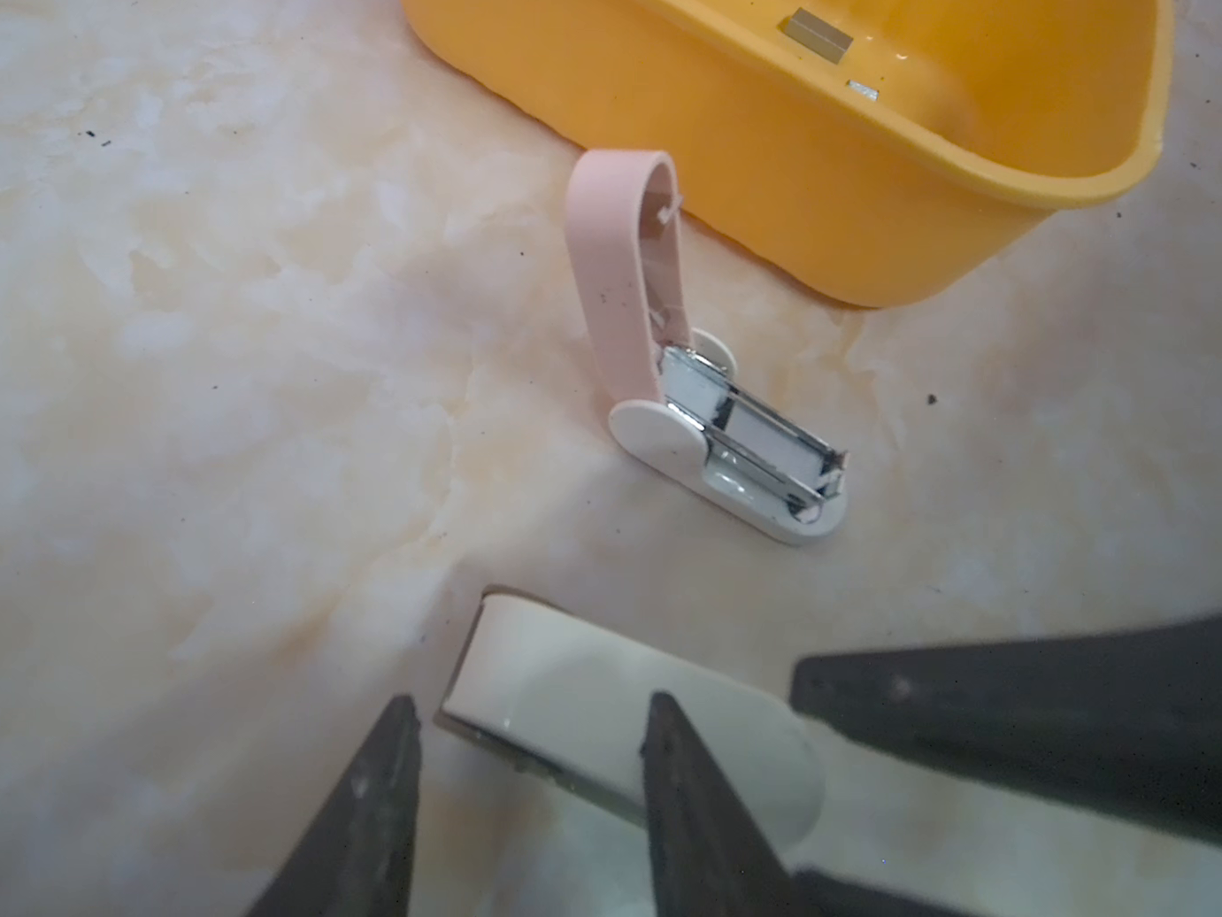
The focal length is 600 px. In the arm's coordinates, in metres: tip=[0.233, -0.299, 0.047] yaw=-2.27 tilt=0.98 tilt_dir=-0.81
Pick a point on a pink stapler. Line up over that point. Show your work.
Pink stapler: pixel (682, 420)
Spot straight below the gripper: (512, 733)
Error right in the picture ≈ 0.041 m
Error up in the picture ≈ 0.061 m
Picture right, in the arm's axes = (cos(yaw), sin(yaw)) = (cos(-2.27), sin(-2.27)) = (-0.644, -0.765)
Picture up, in the arm's axes = (-sin(yaw), cos(yaw)) = (0.765, -0.644)
Move = error right × picture right + error up × picture up = 0.041 × (-0.644, -0.765) + 0.061 × (0.765, -0.644) = (0.020, -0.071) m
Goal = tip + move = (0.233, -0.299) + (0.020, -0.071) = (0.253, -0.370) m
Distance to move = √(0.020² + (-0.071)²) = 0.074 m
Lined up before moving (within 0.02 m)? 0.074 ≥ 0.02, so no
